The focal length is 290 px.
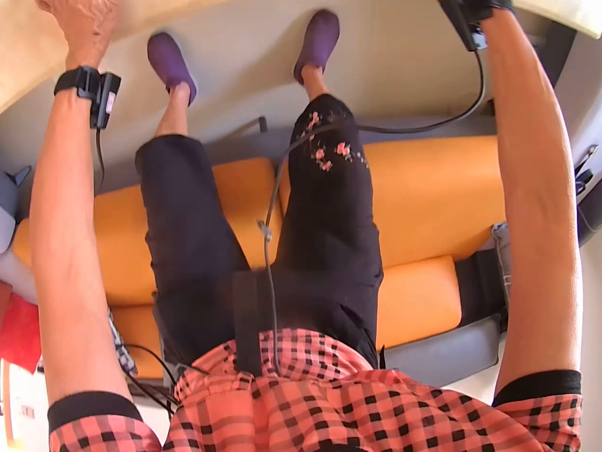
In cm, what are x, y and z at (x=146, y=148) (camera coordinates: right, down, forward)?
(-31.7, -15.8, 52.5)

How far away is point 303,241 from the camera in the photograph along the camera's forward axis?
47.4 centimetres

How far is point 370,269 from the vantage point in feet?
1.579

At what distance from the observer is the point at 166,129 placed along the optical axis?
0.594m

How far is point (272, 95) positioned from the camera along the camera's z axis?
37.57 inches

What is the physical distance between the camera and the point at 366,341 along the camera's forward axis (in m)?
0.425

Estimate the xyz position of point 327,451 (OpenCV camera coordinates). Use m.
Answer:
(0.018, 0.139, 0.139)

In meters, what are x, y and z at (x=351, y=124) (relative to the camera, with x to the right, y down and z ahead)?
(0.113, -0.220, 0.607)

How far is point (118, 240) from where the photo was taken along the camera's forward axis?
1015mm

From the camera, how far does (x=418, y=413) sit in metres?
0.163

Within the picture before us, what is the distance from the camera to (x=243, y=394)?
0.195 meters

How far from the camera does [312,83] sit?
0.717m
